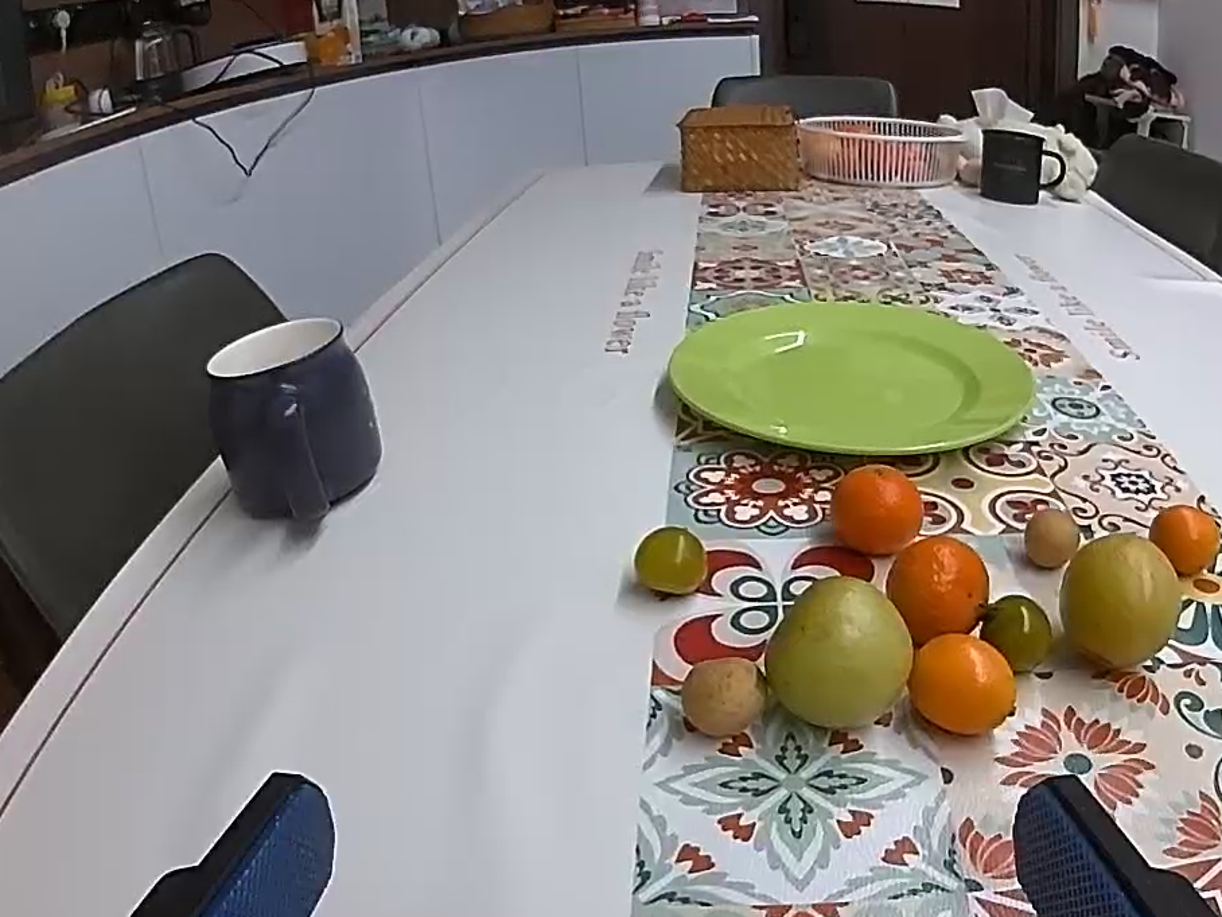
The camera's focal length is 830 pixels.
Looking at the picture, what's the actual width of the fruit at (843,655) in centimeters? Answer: 4.4
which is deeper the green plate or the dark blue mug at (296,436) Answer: green plate
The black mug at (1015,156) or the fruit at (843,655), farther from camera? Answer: black mug
